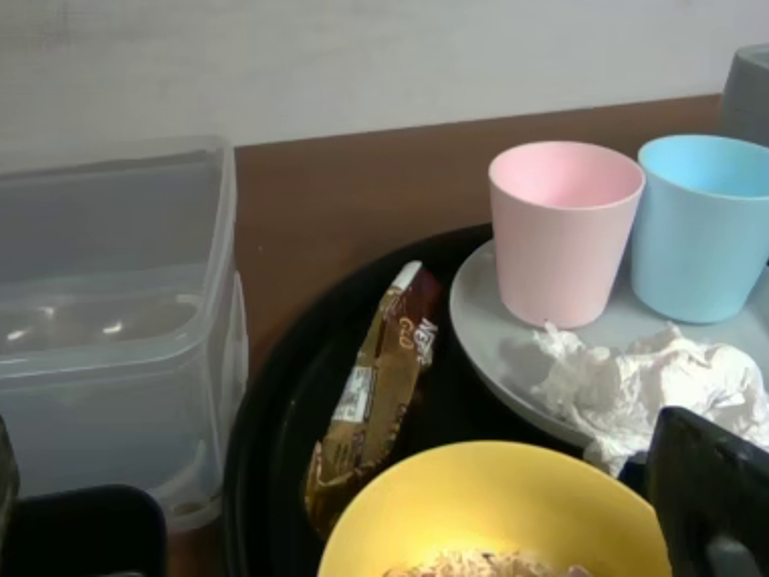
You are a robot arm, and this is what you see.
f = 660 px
If the image were rotated 90 degrees counterclockwise, would the pink cup located at x=566, y=184 be above or below the light-blue cup located at x=719, y=263?
Below.
If a tool must reach the brown wrapper located at x=396, y=354 from the side facing the pink cup located at x=566, y=184, is that left or right, from the camera's view?
Right.
From the viewpoint of someone standing in front of the camera but facing toward the lens, on which side, right or left, does the brown wrapper located at x=396, y=354 sit relative to the light-blue cup located at x=719, y=263?
Right.
Reading the picture as a north-up map, is the light-blue cup located at x=719, y=263 further north than the brown wrapper located at x=396, y=354?
Yes.
